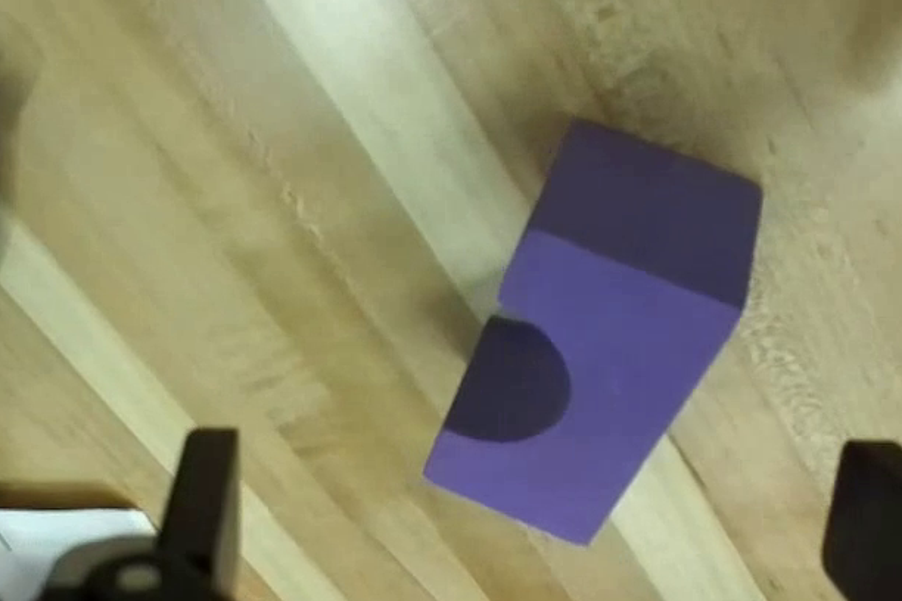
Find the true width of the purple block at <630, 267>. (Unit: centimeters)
roughly 3.7 cm
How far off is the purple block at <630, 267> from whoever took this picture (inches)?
roughly 7.0 in
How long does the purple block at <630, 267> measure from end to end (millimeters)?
roughly 80 mm
